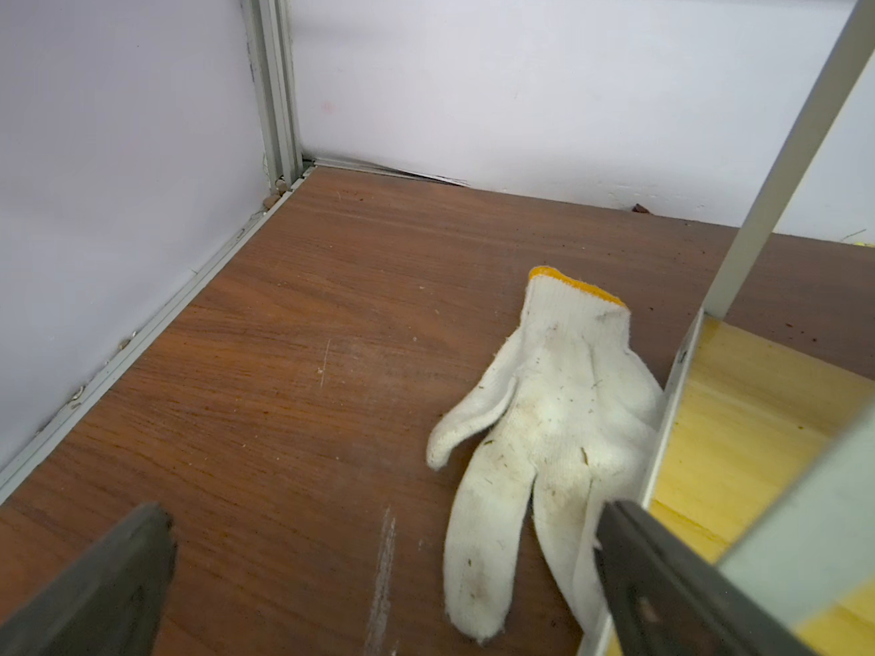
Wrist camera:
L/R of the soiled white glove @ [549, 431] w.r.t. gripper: right
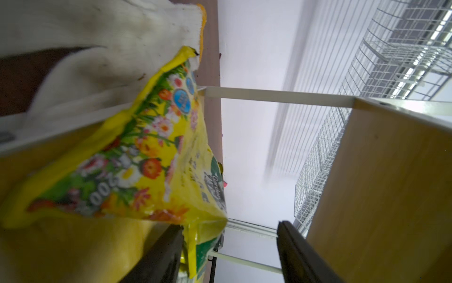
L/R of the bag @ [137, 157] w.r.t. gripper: left
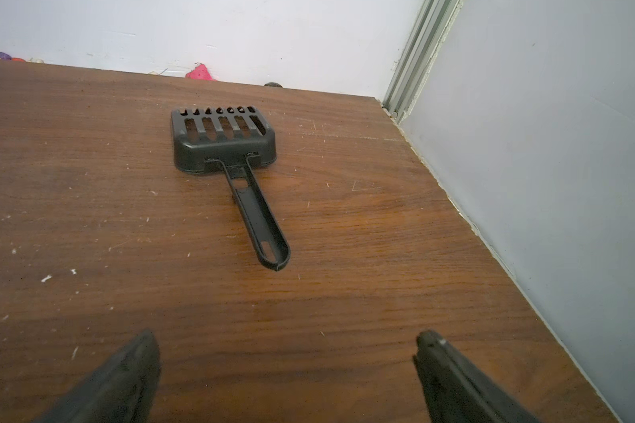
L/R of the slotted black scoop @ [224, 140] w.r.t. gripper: left
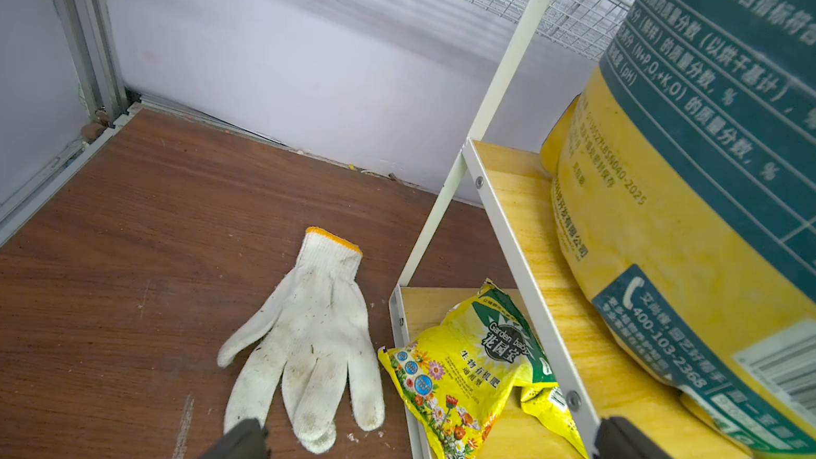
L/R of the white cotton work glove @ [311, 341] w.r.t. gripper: left
